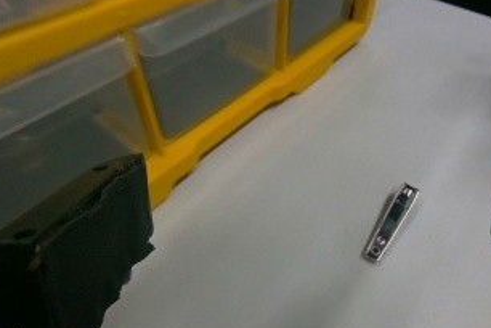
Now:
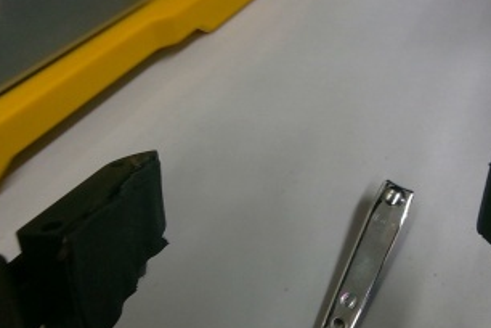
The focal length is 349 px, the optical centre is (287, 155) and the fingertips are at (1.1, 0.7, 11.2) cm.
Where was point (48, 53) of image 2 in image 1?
[219, 104]
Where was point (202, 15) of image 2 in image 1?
[296, 84]
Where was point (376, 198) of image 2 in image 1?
[397, 192]
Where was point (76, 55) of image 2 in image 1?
[231, 105]
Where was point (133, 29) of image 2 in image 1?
[260, 92]
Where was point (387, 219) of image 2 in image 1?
[404, 203]
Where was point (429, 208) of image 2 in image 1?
[430, 202]
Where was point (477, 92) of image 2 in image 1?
[468, 141]
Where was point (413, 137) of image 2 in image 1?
[422, 163]
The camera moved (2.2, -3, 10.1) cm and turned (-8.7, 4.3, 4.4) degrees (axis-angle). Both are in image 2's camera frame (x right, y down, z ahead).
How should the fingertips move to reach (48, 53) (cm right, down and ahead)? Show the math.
Match in image 1: (219, 104)
Lens distortion: small
With the camera's turn undone = (219, 104) rotated by (8.7, -4.3, -4.4) degrees = (182, 54)
Shift in x = 182 - 48 = 134 px
Pixels from centre = 182 - 287 = -105 px
Depth = (focal length * move right - pixels from centre * move ahead) / shift = (349 * 2.2 - (-105) * 10.1) / 134 = (767.8 - (-1060.5)) / 134 = 1828.3 / 134 = 13.6 cm
Right of the camera = (x - centre x) * depth / focal length = (48 - 287) * 13.6 / 349 = -9.3 cm
Down from the camera = (y - centre y) * depth / focal length = (53 - 155) * 13.6 / 349 = -4.0 cm
From the fingertips = (right, down, depth) - fingertips = (-9.3, -4.0, 13.6) - (1.1, 0.7, 11.2) = (-10.4, -4.7, 2.4) cm
Between the fingers? no
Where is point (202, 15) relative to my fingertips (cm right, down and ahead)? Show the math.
Match in image 1: (296, 84)
Lens distortion: small
With the camera's turn undone = (296, 84) rotated by (8.7, -4.3, -4.4) degrees = (262, 27)
Shift in x = 262 - 202 = 60 px
Pixels from centre = 262 - 287 = -25 px
Depth = (focal length * move right - pixels from centre * move ahead) / shift = (349 * 2.2 - (-25) * 10.1) / 60 = (767.8 - (-252.5)) / 60 = 1020.3 / 60 = 17.0 cm
Right of the camera = (x - centre x) * depth / focal length = (202 - 287) * 17.0 / 349 = -4.1 cm
Down from the camera = (y - centre y) * depth / focal length = (15 - 155) * 17.0 / 349 = -6.8 cm
From the fingertips = (right, down, depth) - fingertips = (-4.1, -6.8, 17.0) - (1.1, 0.7, 11.2) = (-5.2, -7.5, 5.8) cm
Between the fingers? no
